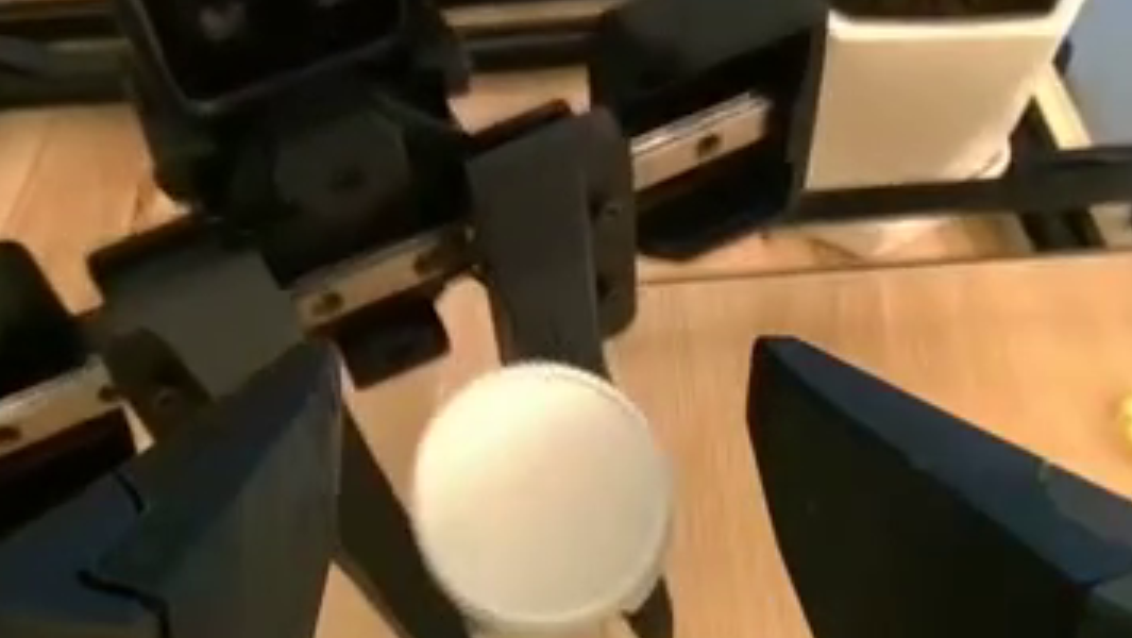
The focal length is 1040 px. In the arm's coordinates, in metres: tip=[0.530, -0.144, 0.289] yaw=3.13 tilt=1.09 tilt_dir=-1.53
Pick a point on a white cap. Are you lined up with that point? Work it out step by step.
White cap: pixel (540, 508)
Spot straight below the gripper: (564, 377)
Offset right in the picture ≈ -0.003 m
Offset up in the picture ≈ -0.013 m
Picture right, in the arm's axes = (cos(yaw), sin(yaw)) = (cos(3.13), sin(3.13)) = (-1.000, 0.012)
Picture up, in the arm's axes = (-sin(yaw), cos(yaw)) = (-0.012, -1.000)
Move = offset right · picture right + offset up · picture up = -0.003 · (-1.000, 0.012) + (-0.013) · (-0.012, -1.000) = (0.003, 0.013) m
New position = tip + move = (0.530, -0.144) + (0.003, 0.013) = (0.533, -0.131) m
Distance to move = √(0.003² + 0.013²) = 0.013 m
Lined up (within 0.02 m)? 0.013 < 0.02, so yes
